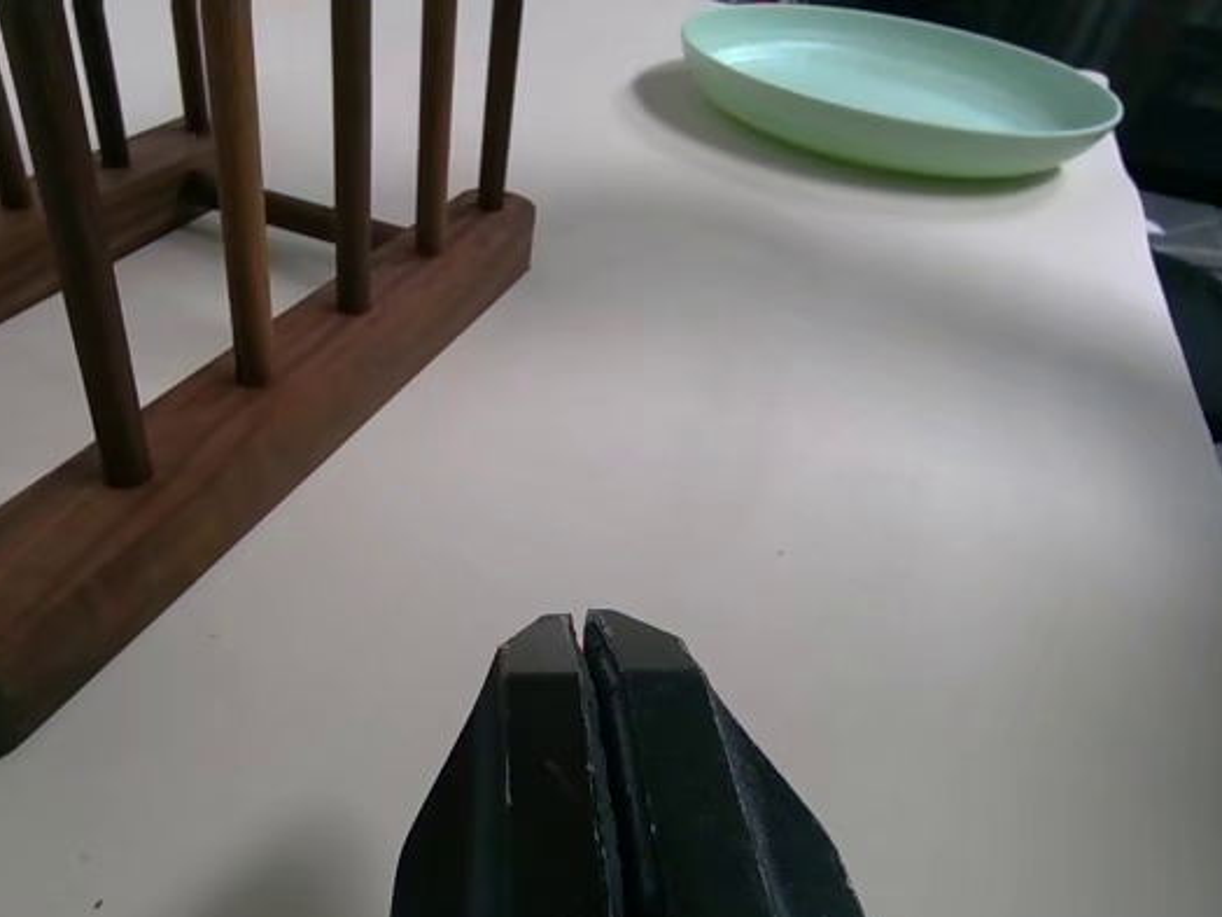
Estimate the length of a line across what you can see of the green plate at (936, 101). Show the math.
Physical span ≈ 18.0 cm
Edge pixels: (684, 59), (1116, 131)
Apparent span = sqrt((1116 - 684)^2 + (131 - 59)^2) = 438 px
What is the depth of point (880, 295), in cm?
28.8
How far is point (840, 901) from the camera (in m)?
0.06
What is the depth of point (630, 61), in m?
0.46
